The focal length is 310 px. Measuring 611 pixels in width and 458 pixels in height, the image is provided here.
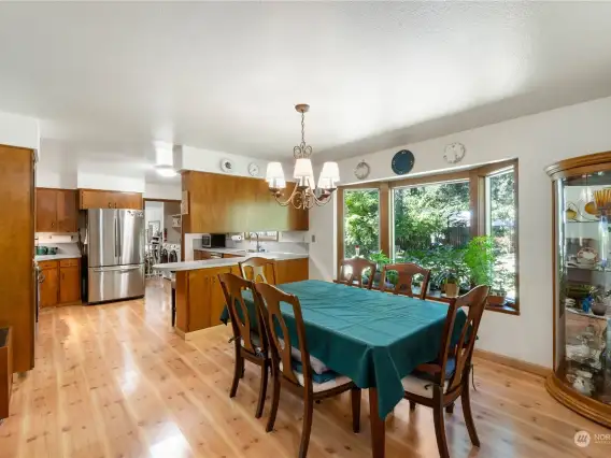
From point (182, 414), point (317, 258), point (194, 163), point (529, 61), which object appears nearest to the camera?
point (529, 61)

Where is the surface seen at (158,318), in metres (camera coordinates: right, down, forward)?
(-2.13, 1.30, 4.52)

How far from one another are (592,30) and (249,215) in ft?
12.6

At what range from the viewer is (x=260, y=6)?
1433mm

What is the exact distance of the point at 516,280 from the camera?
117 inches

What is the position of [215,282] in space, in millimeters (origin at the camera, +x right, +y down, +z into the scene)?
(-1134, 673, 3933)

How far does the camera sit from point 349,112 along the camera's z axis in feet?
8.98

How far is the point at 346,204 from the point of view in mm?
4702

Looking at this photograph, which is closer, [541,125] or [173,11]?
[173,11]

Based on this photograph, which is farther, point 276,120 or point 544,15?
point 276,120

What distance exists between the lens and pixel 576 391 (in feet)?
7.36

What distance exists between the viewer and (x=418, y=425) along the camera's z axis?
210cm

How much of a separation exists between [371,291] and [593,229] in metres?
1.71

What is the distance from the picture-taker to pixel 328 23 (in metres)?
1.54

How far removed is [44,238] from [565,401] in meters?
7.35

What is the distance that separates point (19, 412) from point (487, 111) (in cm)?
437

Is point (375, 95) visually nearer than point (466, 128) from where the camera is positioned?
Yes

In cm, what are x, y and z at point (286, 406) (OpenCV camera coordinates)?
(-14, 135, 234)

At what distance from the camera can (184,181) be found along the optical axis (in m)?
4.05

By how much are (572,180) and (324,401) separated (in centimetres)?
258

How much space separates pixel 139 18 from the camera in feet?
4.97

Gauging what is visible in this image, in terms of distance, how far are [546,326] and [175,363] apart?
346 centimetres

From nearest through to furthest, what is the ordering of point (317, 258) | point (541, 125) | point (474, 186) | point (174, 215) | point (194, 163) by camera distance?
point (541, 125) < point (474, 186) < point (194, 163) < point (317, 258) < point (174, 215)
